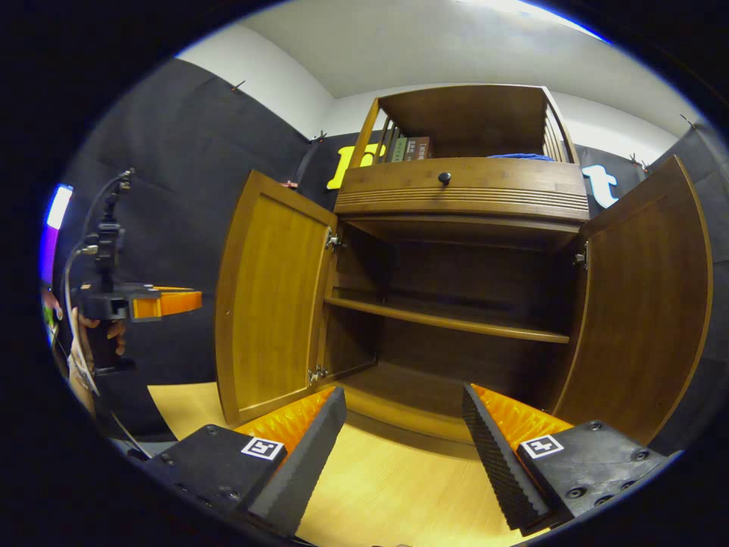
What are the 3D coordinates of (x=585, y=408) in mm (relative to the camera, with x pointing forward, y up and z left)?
(177, -214, -292)

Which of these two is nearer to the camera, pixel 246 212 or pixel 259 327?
pixel 246 212

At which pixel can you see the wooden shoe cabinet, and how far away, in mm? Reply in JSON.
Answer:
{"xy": [462, 197], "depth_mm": 412}

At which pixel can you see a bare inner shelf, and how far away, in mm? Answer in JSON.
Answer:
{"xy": [446, 323], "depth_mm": 433}

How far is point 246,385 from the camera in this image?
0.384 metres

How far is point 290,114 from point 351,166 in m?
1.580

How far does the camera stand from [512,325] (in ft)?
1.528

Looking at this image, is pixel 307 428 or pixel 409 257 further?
pixel 409 257

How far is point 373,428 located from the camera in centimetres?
49.3

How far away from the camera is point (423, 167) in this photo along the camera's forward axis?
1.540 ft

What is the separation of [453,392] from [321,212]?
0.713 m

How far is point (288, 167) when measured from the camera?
114.3 centimetres

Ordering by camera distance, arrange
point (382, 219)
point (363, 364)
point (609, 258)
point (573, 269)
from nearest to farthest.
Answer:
point (609, 258), point (573, 269), point (382, 219), point (363, 364)

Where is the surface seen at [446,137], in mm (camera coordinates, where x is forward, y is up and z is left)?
(794, 623, -304)

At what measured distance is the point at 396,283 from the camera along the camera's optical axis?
84.9 cm

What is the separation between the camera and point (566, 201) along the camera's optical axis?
0.298 m

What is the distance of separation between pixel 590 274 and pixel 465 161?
346 mm

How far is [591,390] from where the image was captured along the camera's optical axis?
18.1 cm

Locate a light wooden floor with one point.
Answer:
(386, 486)

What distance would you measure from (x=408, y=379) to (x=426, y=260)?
480 millimetres
